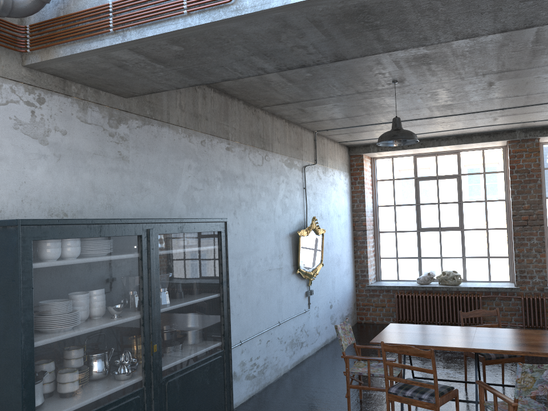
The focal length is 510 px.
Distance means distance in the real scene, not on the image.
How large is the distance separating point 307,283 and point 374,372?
283 centimetres

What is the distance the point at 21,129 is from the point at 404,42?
2769mm

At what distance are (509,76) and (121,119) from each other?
4547 mm

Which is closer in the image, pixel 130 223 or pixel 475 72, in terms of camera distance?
pixel 130 223

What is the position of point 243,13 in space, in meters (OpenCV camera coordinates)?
(-0.17, -1.10, 2.91)

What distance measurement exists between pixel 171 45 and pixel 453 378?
231 inches

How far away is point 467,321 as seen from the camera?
399 inches

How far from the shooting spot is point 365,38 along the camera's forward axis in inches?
132

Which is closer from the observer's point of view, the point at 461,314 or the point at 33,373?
the point at 33,373

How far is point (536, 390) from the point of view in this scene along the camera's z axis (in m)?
4.16

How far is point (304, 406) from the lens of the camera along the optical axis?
6.11 m

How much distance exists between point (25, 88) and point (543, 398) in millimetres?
6422

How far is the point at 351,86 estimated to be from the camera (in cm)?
627

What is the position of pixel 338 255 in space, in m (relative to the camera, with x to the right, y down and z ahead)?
(1.30, 1.00, 10.15)

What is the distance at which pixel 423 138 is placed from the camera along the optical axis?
10.5 metres

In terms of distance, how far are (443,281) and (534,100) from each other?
444 cm

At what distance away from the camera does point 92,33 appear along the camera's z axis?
3401 mm

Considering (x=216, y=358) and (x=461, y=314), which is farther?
(x=461, y=314)

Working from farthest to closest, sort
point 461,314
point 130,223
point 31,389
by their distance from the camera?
point 461,314 > point 130,223 > point 31,389

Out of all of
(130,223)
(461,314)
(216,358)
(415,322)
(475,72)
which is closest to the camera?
(130,223)

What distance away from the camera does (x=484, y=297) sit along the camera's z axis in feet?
32.9

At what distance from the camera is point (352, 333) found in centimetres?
632

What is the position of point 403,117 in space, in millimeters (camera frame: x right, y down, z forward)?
(2126, -1442, 8283)
